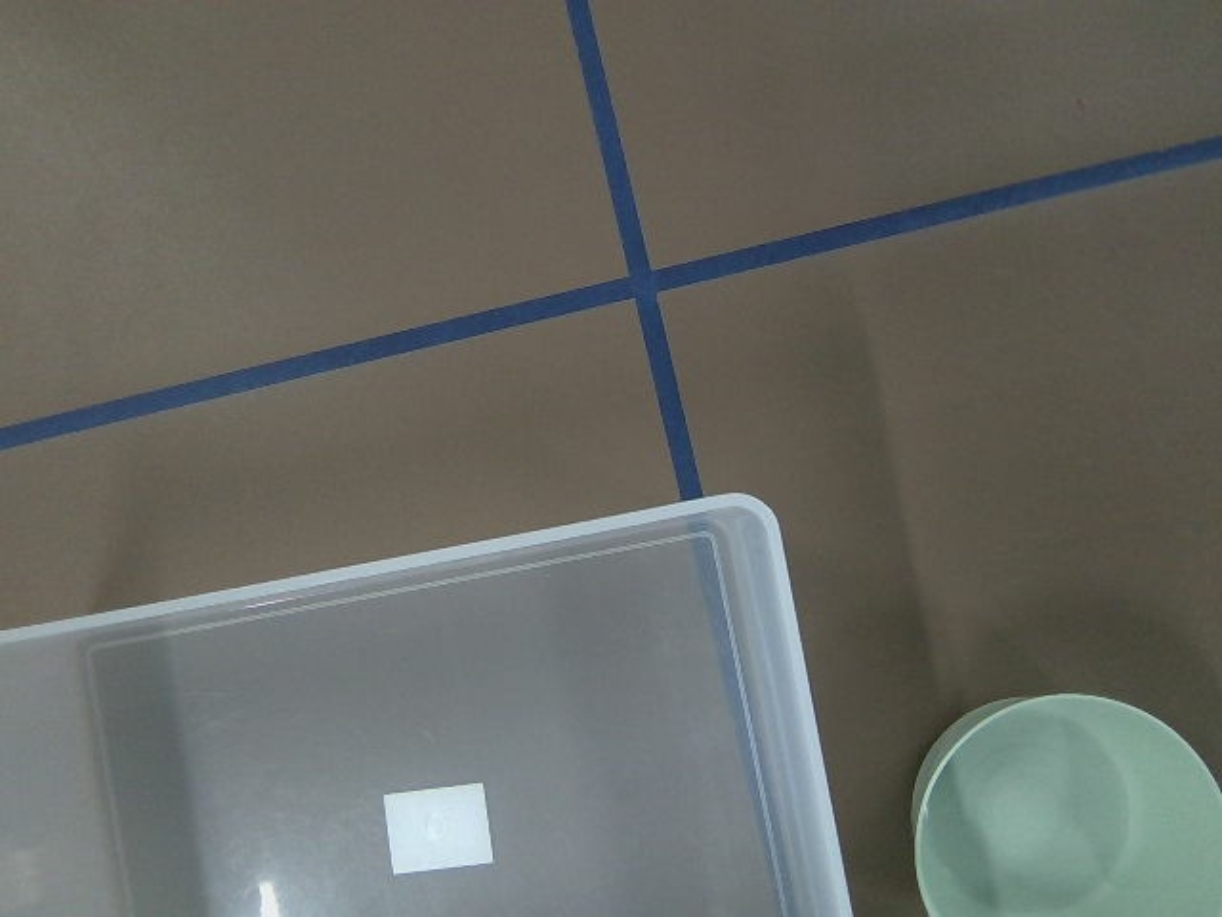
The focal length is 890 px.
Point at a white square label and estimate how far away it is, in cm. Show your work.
Pixel: (436, 828)
Edges: (389, 835), (488, 823)
Size in pixels = sqrt((488 - 389)^2 + (835 - 823)^2) = 100 px
True size ≈ 4.4 cm
Distance = focal length * true size / size in pixels = 890 * 4.4 / 100 = 39.2 cm
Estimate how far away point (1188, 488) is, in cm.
37.9
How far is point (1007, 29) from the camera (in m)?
0.390
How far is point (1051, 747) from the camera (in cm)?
37.7
